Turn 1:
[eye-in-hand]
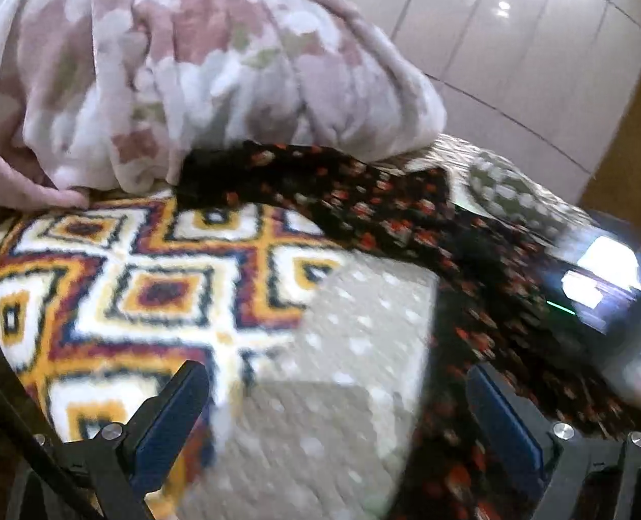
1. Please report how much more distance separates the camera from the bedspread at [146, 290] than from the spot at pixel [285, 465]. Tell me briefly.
75 millimetres more distance.
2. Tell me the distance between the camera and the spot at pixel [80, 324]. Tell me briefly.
About 166 millimetres.
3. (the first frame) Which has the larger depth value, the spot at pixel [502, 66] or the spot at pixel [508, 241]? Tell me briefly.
the spot at pixel [502, 66]
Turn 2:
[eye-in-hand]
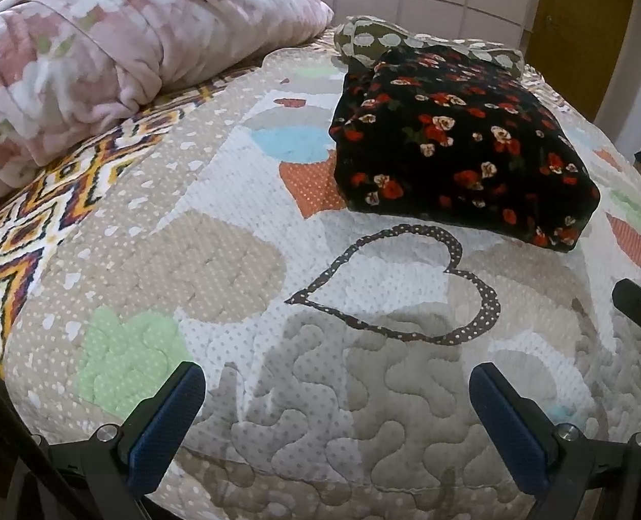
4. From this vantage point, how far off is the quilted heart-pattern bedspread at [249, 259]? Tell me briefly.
I'd estimate 198 millimetres.
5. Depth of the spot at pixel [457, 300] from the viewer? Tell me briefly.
About 178 millimetres from the camera.
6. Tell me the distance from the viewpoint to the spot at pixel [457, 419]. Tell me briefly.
128 millimetres.
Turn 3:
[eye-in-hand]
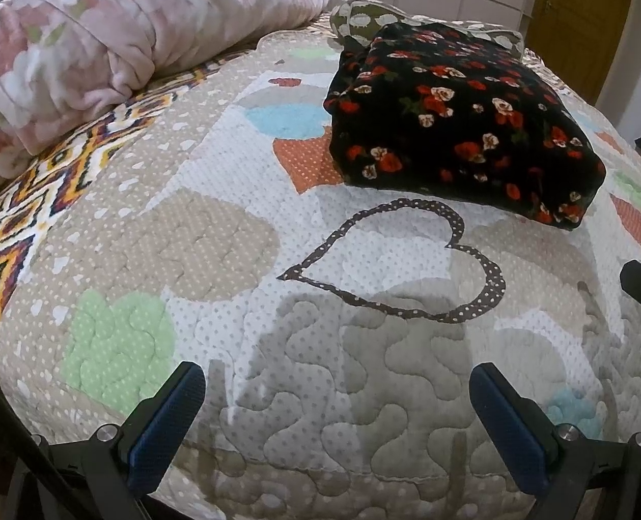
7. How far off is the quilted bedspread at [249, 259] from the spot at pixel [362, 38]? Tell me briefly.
It's about 546 millimetres.
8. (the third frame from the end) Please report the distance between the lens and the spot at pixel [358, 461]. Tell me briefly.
Estimated at 158 millimetres.
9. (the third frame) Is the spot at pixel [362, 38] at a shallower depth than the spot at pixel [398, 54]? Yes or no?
No
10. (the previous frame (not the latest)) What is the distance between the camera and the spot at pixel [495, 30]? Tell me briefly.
That's 1492 millimetres.
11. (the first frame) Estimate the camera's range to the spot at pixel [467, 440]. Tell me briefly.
179 millimetres from the camera.
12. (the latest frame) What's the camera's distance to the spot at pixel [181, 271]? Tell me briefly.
It's about 168 millimetres away.
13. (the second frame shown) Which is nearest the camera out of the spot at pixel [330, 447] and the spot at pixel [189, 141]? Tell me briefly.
The spot at pixel [330, 447] is closer to the camera.
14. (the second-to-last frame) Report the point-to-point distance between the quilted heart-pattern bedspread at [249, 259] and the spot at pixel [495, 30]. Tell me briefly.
2417 millimetres
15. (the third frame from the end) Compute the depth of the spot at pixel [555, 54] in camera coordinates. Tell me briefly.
1306 millimetres from the camera.
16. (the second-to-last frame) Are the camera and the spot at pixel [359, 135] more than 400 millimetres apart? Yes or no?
No
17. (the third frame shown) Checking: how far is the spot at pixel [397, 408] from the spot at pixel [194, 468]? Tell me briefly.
About 94 millimetres apart.
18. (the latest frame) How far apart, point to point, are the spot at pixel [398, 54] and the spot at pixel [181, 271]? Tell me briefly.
Estimated: 235 millimetres.
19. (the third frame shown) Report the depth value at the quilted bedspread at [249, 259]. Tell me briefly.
The camera is 174 millimetres from the quilted bedspread at [249, 259].
